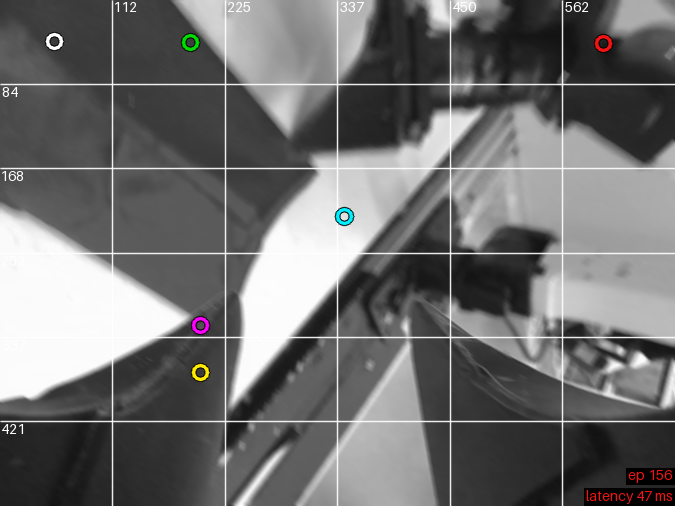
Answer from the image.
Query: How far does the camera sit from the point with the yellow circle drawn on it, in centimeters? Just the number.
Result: 10.0
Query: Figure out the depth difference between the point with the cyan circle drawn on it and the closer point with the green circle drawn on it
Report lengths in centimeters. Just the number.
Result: 14.4
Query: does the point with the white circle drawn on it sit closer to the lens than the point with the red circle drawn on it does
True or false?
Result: True
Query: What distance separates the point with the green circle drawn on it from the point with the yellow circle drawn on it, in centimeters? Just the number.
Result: 26.5
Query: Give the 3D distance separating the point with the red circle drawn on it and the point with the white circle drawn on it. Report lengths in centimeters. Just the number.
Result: 32.1
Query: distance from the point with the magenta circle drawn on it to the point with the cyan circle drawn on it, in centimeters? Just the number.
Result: 33.3
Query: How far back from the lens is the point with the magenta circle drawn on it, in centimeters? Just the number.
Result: 11.3
